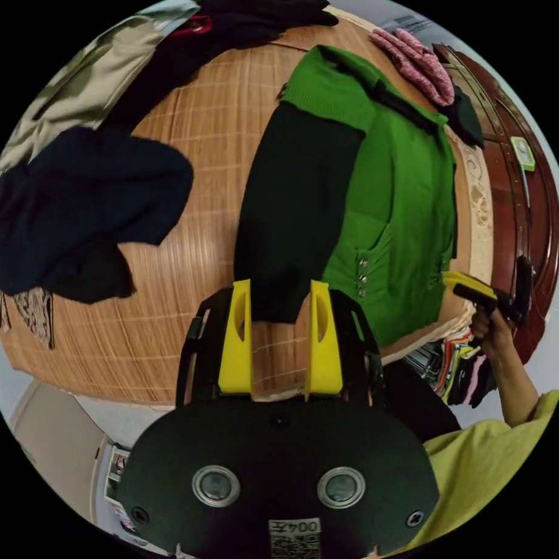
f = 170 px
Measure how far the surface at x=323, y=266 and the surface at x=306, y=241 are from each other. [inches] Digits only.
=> 2.0
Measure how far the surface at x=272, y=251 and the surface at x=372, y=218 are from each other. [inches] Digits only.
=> 7.8
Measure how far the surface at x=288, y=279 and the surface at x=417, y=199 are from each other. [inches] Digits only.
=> 14.7
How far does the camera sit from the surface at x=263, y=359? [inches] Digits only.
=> 10.9
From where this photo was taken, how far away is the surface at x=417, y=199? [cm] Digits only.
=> 30.5
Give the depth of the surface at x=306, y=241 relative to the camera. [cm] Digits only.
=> 25.0
